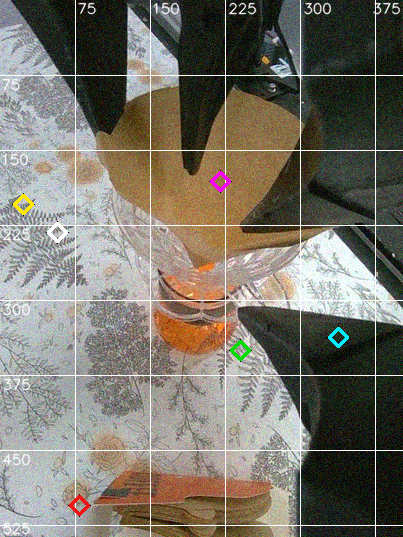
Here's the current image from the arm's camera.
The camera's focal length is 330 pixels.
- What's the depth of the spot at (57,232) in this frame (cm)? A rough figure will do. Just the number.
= 39
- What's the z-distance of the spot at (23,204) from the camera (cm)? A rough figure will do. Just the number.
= 40
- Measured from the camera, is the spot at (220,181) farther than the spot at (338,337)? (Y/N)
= Y
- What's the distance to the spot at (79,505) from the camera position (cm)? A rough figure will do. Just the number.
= 27
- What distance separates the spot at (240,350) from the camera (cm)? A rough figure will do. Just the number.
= 34
